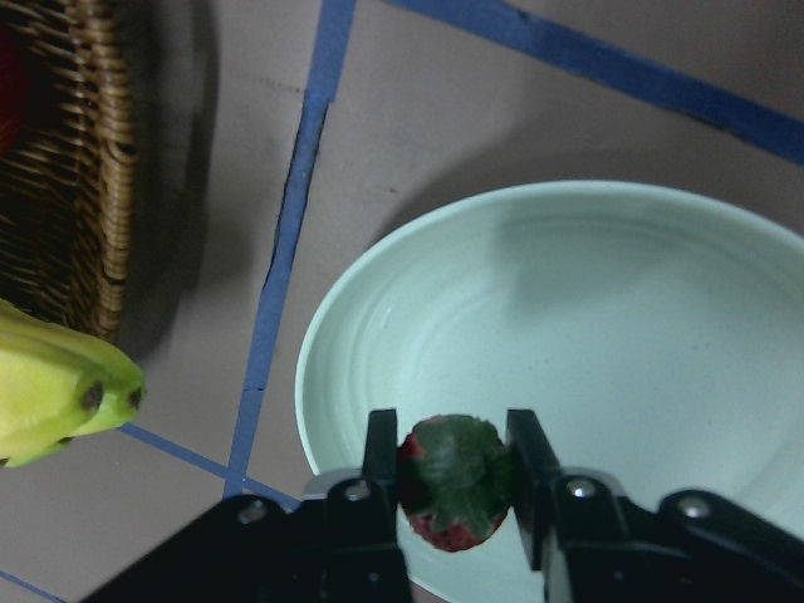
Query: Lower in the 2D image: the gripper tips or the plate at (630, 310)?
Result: the gripper tips
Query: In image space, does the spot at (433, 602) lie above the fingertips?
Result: no
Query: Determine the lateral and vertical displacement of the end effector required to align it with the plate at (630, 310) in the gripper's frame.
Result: right by 5.5 cm / up by 3.0 cm
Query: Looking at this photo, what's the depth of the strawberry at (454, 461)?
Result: 13.1 cm
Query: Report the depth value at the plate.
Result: 18.0 cm
